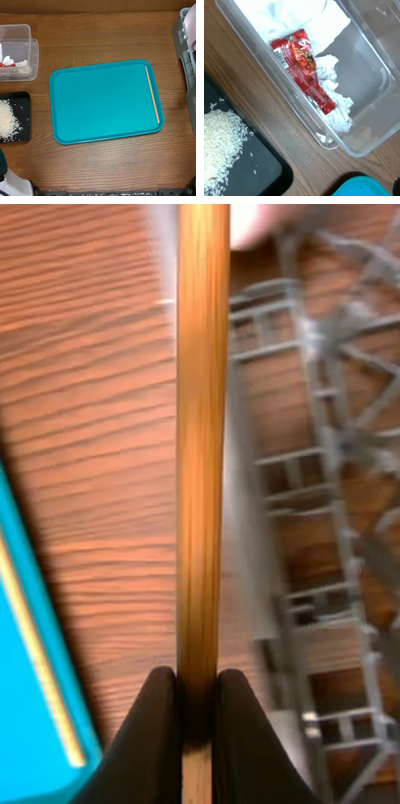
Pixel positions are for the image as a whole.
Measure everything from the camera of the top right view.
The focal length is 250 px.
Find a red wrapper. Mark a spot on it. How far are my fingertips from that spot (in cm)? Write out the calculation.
Where the fingertips would meet: at (275, 185), depth ≈ 9.5 cm
Red wrapper: at (306, 70), depth ≈ 37.6 cm
Ahead = object depth − fingertip depth = 37.6 − 9.5 = 28.1 cm
Right of the fingertips ≈ 4.5 cm
Down from the fingertips ≈ -7.6 cm
Distance = √(ahead² + right² + down²) = √(28.1² + 4.5² + (-7.6)²) = 29.5 cm
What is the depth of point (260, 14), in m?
0.394
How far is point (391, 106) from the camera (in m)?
0.398
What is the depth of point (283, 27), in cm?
38.8
